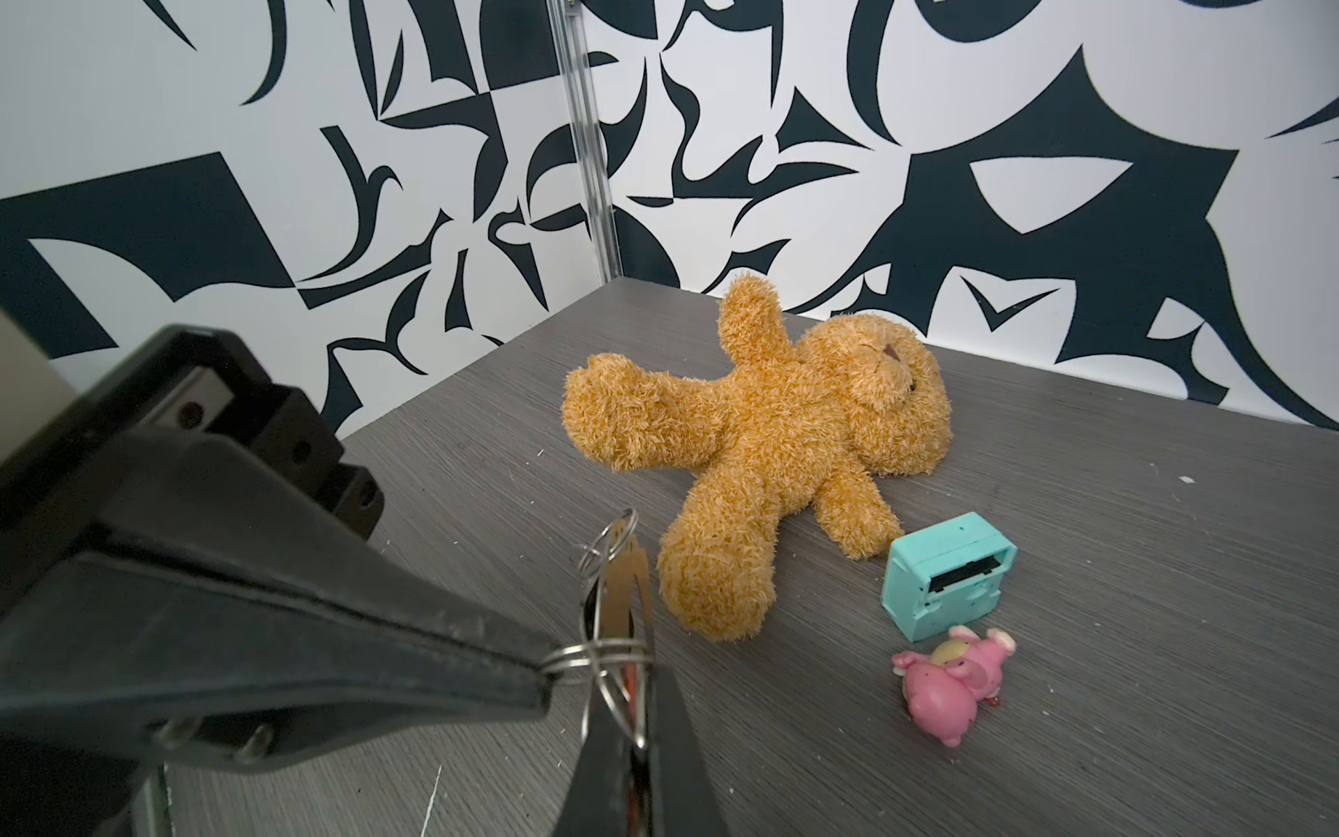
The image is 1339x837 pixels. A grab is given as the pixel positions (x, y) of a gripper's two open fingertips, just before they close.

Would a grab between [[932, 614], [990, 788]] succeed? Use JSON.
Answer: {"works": false, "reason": "blocked"}

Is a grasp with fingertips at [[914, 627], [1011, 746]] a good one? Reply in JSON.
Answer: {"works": false, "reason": "blocked"}

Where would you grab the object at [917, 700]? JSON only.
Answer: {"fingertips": [[882, 705], [1021, 661]]}

